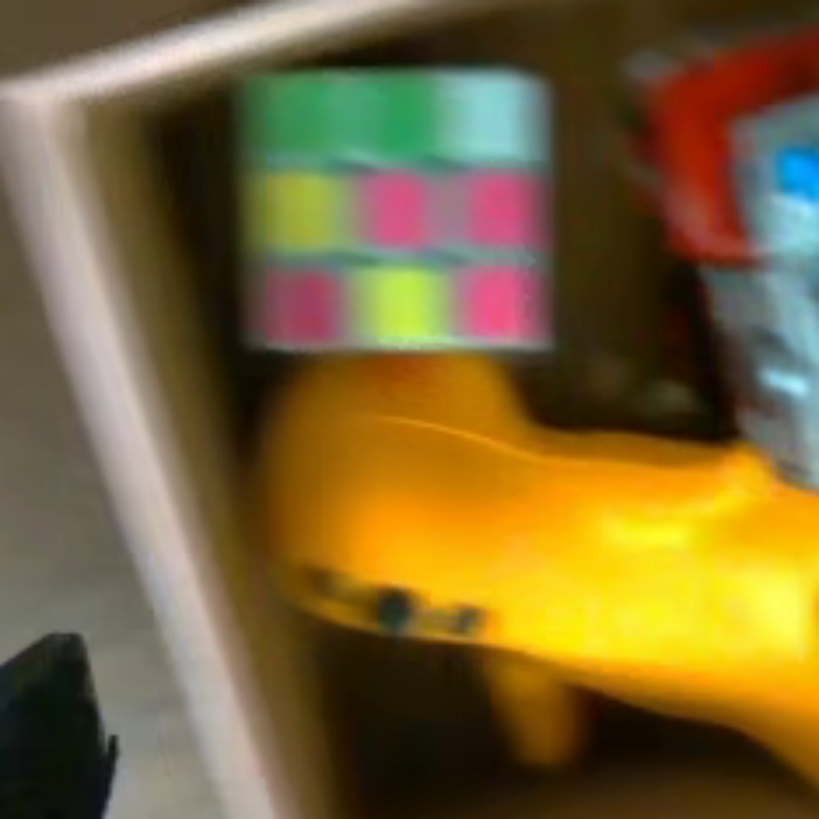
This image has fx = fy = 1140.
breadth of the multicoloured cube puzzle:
59 mm
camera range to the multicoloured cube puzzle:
226 mm
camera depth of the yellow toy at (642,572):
236 mm
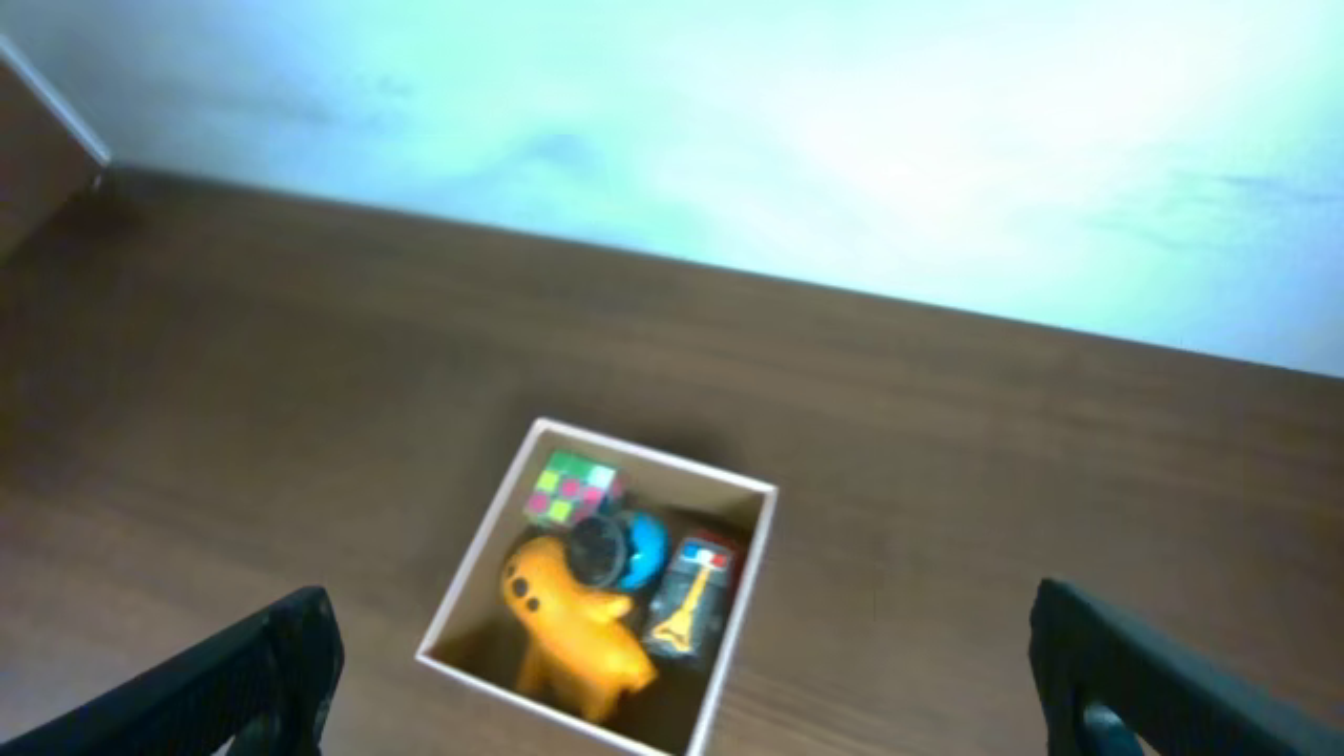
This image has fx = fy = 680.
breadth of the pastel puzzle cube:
65 mm
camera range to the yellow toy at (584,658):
460 mm
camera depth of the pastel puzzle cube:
533 mm
